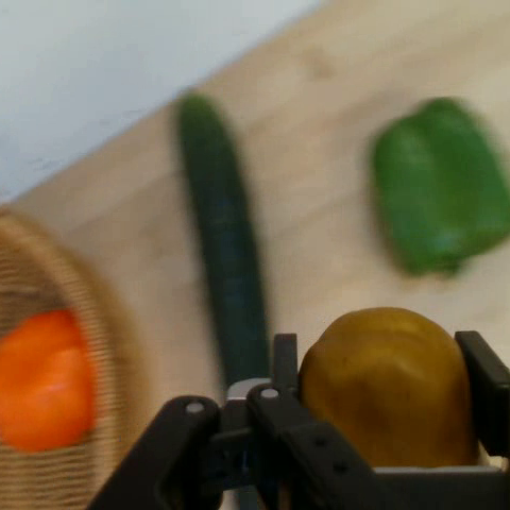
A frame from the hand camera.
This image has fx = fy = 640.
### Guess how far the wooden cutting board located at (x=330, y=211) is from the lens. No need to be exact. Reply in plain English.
Relative to the camera, the wooden cutting board located at (x=330, y=211) sits at a depth of 0.40m.

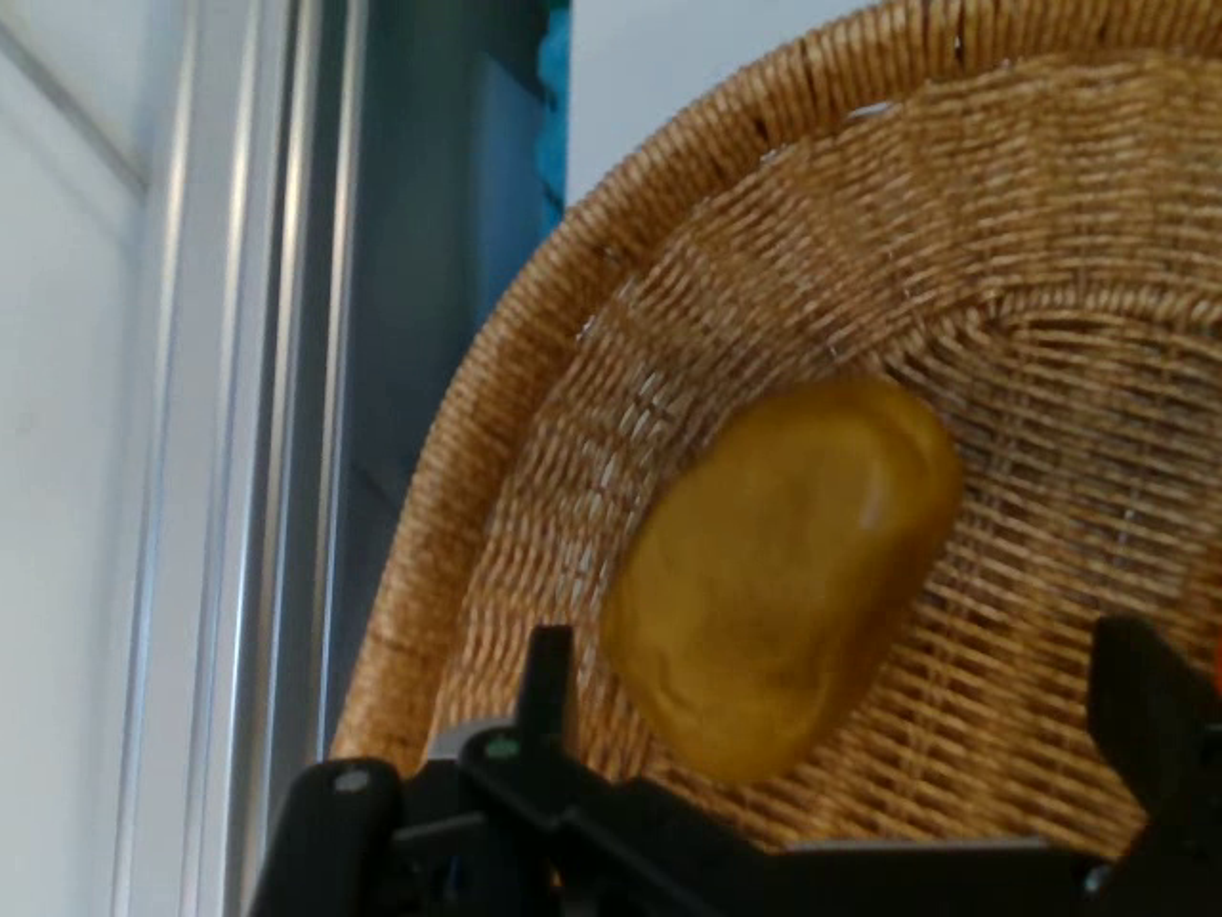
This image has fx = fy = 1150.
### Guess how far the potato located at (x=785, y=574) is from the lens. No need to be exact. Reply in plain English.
Relative to the camera, the potato located at (x=785, y=574) sits at a depth of 0.23m.

